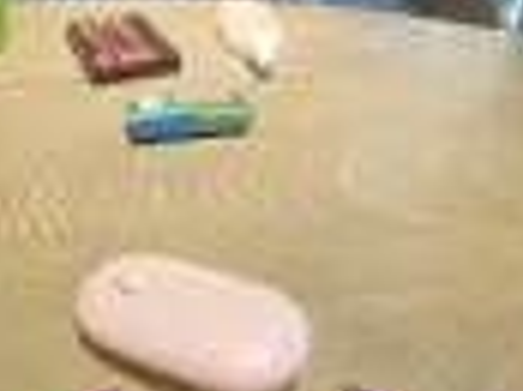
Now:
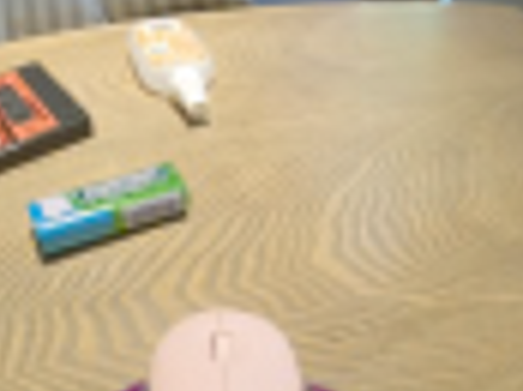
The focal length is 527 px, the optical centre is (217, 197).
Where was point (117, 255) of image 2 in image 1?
[189, 148]
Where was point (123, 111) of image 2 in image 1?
[206, 60]
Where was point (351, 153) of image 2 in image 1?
[382, 117]
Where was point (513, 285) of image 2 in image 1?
[494, 225]
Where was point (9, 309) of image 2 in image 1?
[100, 169]
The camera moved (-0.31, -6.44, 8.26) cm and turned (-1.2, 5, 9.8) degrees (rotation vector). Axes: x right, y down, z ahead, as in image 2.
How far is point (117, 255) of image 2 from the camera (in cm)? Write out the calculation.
In image 1: (189, 148)
Lens distortion: small
Without the rotation = (189, 148) rotated by (1.2, -5, -9.8) degrees = (134, 146)
Disparity in y = 146 - 255 = -109 px
Pixels from centre = 146 - 197 = -51 px
Depth = (focal length · move down - pixels from centre · move ahead) / disparity = (527 · (-6.44) - (-51) · 8.26) / (-109) = (-3393.88 - (-421.26)) / (-109) = -2972.62 / (-109) = 27.3 cm
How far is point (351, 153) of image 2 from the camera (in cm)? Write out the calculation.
In image 1: (382, 117)
Lens distortion: too large to triangulate
Depth by eye ≈ 33.9 cm
